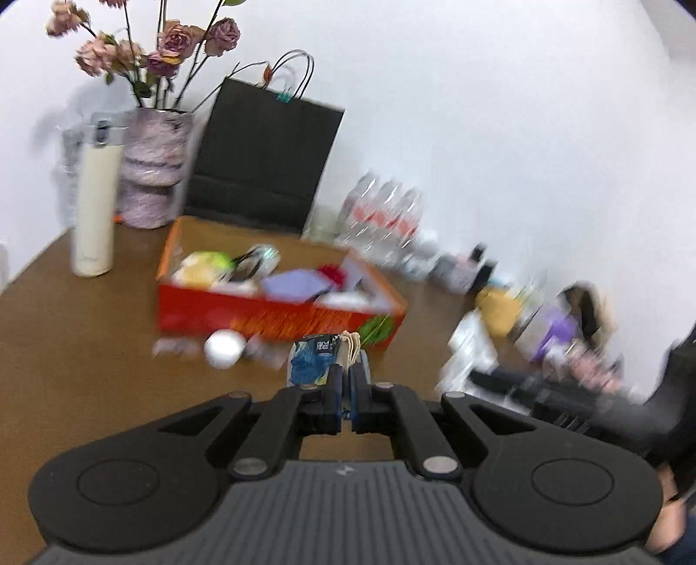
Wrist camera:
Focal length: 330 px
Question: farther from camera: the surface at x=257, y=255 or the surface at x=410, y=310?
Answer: surface at x=410, y=310

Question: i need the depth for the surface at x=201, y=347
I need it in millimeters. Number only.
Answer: 345

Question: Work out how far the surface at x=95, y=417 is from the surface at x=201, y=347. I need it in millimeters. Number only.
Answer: 155

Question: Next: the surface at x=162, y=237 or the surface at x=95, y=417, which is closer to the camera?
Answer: surface at x=95, y=417

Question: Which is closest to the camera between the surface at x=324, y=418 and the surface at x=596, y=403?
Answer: surface at x=324, y=418

